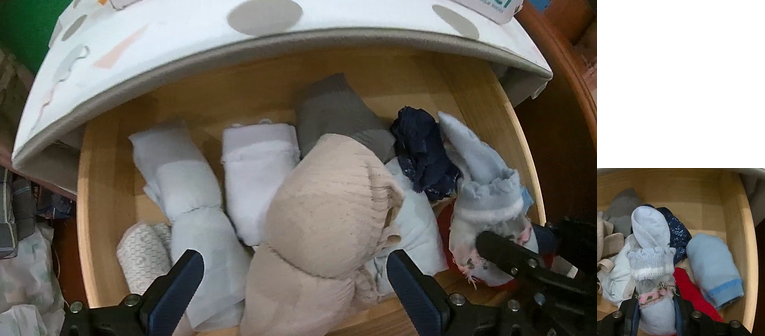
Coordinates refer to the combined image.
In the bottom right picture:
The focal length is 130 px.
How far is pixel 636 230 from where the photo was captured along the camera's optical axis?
0.11 metres

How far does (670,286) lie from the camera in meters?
0.10

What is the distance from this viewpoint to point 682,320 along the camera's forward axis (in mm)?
74

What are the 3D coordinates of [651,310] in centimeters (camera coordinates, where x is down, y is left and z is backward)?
(4.1, 1.9, -8.3)

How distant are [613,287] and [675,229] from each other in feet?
0.37

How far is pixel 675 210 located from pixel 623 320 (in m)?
0.19

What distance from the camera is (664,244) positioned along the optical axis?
0.359 feet

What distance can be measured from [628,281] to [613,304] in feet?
0.24

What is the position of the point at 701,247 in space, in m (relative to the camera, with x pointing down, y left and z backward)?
(-0.005, -0.024, -0.153)

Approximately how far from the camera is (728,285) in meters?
0.13

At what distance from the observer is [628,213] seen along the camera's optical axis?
183mm

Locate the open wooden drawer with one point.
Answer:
(737, 231)

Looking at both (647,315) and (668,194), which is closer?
(647,315)

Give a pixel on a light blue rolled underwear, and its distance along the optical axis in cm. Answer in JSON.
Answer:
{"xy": [713, 268], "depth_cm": 14.1}

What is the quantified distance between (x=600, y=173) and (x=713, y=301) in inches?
6.94

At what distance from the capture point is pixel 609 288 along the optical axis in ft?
0.49

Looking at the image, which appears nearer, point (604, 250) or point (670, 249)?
point (670, 249)

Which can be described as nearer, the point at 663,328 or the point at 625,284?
the point at 663,328

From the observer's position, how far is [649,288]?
90mm
